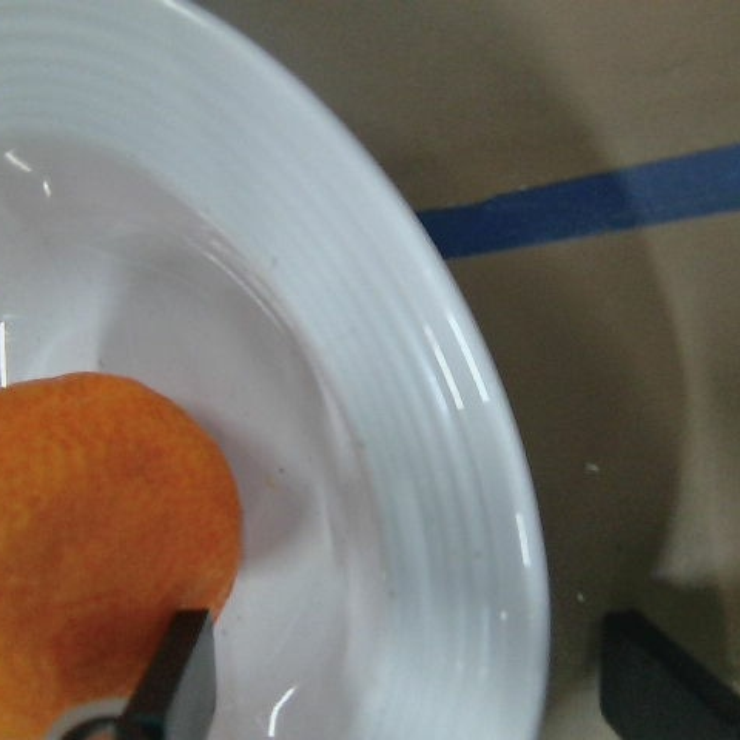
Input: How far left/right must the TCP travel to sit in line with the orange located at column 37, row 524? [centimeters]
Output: left: 6.5
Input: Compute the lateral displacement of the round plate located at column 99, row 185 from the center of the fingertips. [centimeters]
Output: left: 6.3
